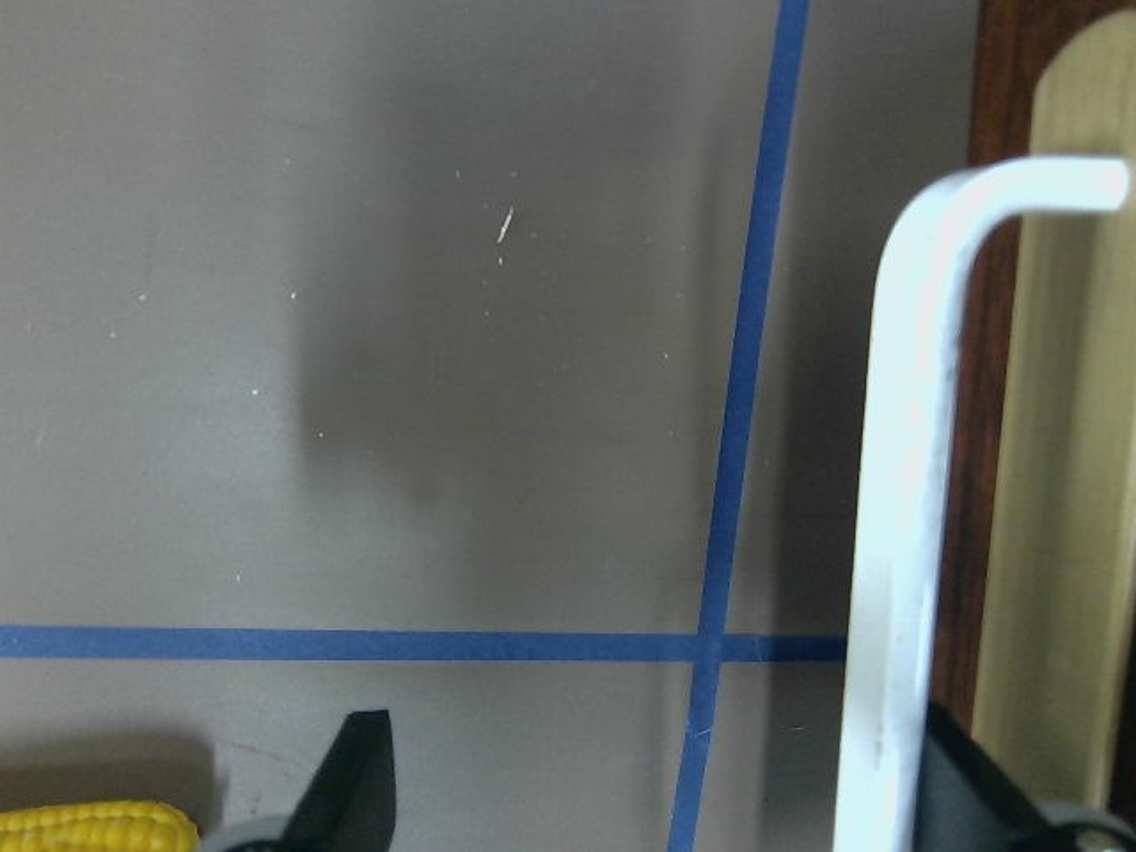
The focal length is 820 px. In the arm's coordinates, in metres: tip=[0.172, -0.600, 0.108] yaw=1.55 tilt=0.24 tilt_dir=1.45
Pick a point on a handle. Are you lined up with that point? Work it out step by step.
Handle: pixel (906, 481)
Where the gripper would land: (531, 560)
Gap right in the picture ~ 0.033 m
Gap up in the picture ~ 0.053 m
Picture right, in the arm's axes = (cos(yaw), sin(yaw)) = (cos(1.55), sin(1.55)) = (0.021, 1.000)
Picture up, in the arm's axes = (-sin(yaw), cos(yaw)) = (-1.000, 0.021)
Move = gap right * picture right + gap up * picture up = 0.033 * (0.021, 1.000) + 0.053 * (-1.000, 0.021) = (-0.052, 0.034) m
New position = tip + move = (0.172, -0.600) + (-0.052, 0.034) = (0.120, -0.566) m
Length of the move = sqrt((-0.052)**2 + 0.034**2) = 0.062 m
Lined up (within 0.02 m)? 0.062 >= 0.02, so no
